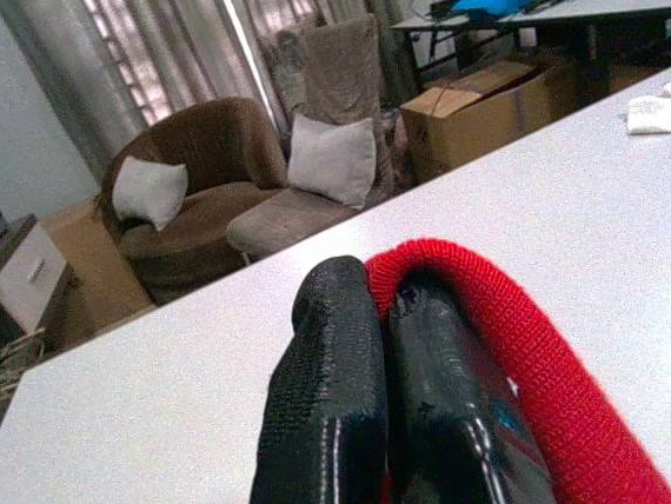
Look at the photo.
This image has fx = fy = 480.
The spot at pixel <620, 472> is how far from the camera in cm? 7.2 cm
Which object has the greater depth, the spot at pixel <386, 148> or the spot at pixel <512, 335>? the spot at pixel <386, 148>
How much is the distance from the spot at pixel <620, 472> to the spot at pixel <512, 335> in cm? 2.5 cm
Next, the distance between the spot at pixel <510, 366> and the spot at pixel <432, 299>. In cm, please. 1.7 cm
